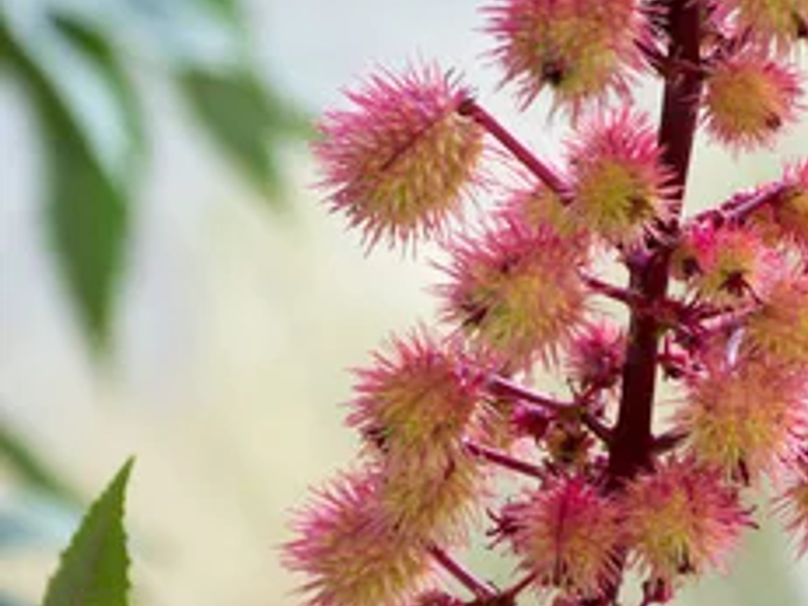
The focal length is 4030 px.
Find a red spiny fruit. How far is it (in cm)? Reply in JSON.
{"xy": [400, 152], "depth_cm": 53.1}
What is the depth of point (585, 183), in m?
0.519
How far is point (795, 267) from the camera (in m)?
0.541
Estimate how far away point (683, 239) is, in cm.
52.7
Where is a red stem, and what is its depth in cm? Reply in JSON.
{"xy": [648, 306], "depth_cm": 53.1}
